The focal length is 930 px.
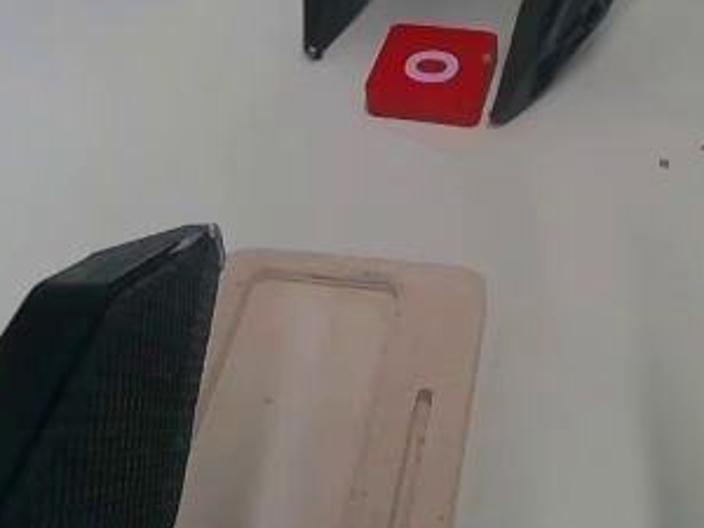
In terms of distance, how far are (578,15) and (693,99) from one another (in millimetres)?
37

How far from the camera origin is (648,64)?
23.9 cm

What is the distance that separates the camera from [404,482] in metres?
0.169

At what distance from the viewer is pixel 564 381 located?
181mm

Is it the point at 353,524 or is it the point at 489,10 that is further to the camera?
the point at 489,10

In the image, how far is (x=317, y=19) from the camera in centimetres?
25.8

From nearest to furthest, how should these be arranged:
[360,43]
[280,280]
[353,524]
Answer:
[353,524] < [280,280] < [360,43]

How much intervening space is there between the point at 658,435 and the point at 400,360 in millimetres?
51

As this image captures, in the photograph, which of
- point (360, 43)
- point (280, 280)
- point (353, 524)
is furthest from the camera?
point (360, 43)

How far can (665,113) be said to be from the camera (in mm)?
226

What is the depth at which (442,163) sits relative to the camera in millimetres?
226

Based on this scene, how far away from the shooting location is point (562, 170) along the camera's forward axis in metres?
0.218

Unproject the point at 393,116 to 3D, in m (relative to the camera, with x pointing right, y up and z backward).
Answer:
(0.011, 0.039, -0.238)

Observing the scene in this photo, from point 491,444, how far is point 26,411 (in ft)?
0.390

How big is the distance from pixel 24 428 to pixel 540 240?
153 mm

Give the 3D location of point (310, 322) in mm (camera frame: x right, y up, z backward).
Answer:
(-8, -12, -196)

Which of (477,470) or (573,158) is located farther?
(573,158)

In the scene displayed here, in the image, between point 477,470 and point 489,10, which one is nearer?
point 477,470

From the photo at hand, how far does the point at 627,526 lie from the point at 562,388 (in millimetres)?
30

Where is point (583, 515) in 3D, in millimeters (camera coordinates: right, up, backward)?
(41, -44, -164)

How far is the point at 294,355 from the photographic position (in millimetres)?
191

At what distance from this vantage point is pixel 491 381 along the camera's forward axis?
18.3 cm

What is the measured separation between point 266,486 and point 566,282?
7.5 cm
